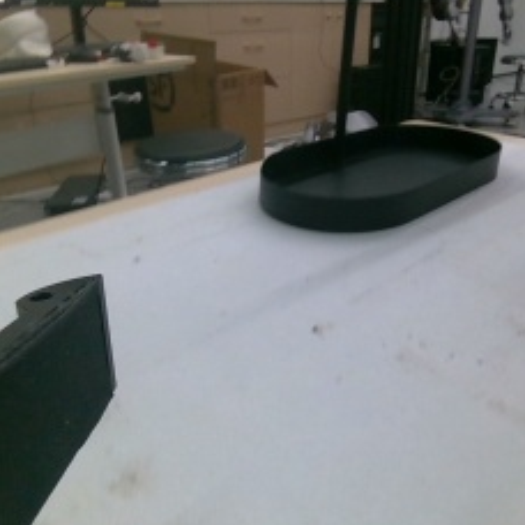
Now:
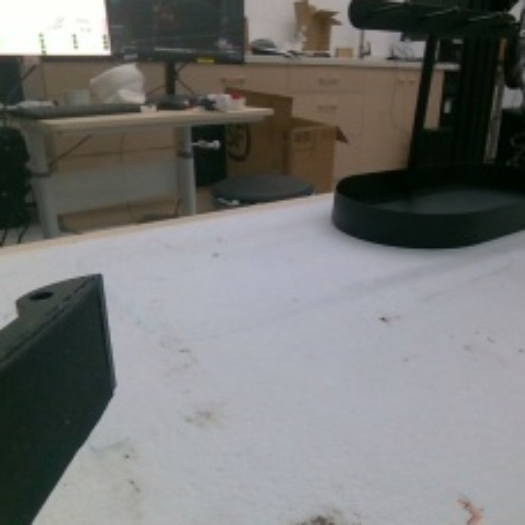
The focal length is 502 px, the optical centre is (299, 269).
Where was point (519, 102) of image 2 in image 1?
[447, 34]
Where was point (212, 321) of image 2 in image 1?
[135, 350]
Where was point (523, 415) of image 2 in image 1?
[455, 436]
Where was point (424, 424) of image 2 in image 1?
[359, 460]
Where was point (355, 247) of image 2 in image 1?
[284, 237]
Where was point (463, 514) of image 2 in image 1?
out of view
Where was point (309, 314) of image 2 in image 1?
[238, 330]
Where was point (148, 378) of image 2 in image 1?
hidden
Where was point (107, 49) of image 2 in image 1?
out of view
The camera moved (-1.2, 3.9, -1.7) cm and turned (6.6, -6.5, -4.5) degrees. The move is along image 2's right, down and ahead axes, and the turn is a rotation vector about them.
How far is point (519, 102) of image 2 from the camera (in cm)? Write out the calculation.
In image 1: (447, 34)
Lens distortion: small
Corrected for the turn = (447, 34) rotated by (-6.6, 6.5, 4.5) degrees = (519, 107)
Parallax in y = 107 - 102 = 5 px, too small to triangulate
Depth by eye ≈ 354.3 cm
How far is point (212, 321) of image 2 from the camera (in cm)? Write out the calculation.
In image 1: (135, 350)
Lens distortion: small
Corrected for the turn = (135, 350) rotated by (-6.6, 6.5, 4.5) degrees = (185, 396)
Parallax in y = 396 - 321 = 75 px
Pixels from centre = 396 - 269 = 127 px
Depth = (focal length * move down - pixels from centre * move ahead) / parallax = (502 * 3.9 - 127 * (-1.7)) / 75 = (1957.8 - (-215.9)) / 75 = 2173.7 / 75 = 29.0 cm
